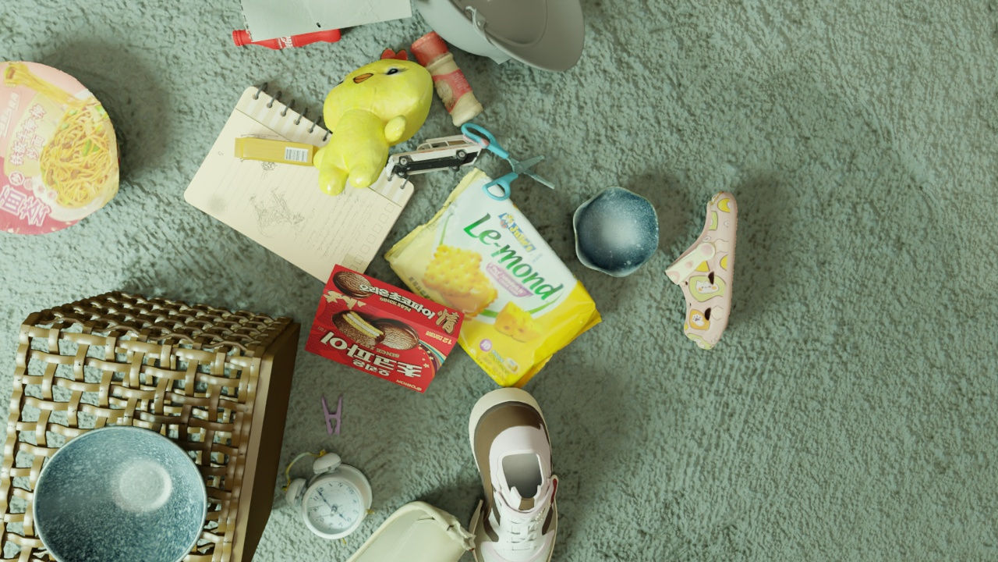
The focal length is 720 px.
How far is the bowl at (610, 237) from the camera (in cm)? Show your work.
Edges: (615, 186), (615, 276)
Physical span ≈ 11.2 cm
Span in pixels = 276 − 186 = 90 px
Distance = focal length × physical span ÷ span in pixels = 720 × 11.2 ÷ 90 = 89.6 cm
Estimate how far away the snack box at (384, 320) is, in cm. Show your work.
Edges: (318, 303), (450, 351)
Physical span ≈ 16.2 cm
Span in pixels = √((450 − 318)² + (351 − 303)²) = 140 px
Distance = focal length × physical span ÷ span in pixels = 720 × 16.2 ÷ 140 = 83.3 cm
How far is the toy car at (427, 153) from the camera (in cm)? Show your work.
Edges: (386, 164), (481, 149)
Physical span ≈ 11.3 cm
Span in pixels = √((481 − 386)² + (164 − 149)²) = 96 px
Distance = focal length × physical span ÷ span in pixels = 720 × 11.3 ÷ 96 = 84.8 cm
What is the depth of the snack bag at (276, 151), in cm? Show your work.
Edges: (234, 146), (314, 154)
Physical span ≈ 9.1 cm
Span in pixels = √((314 − 234)² + (154 − 146)²) = 80 px
Distance = focal length × physical span ÷ span in pixels = 720 × 9.1 ÷ 80 = 81.9 cm
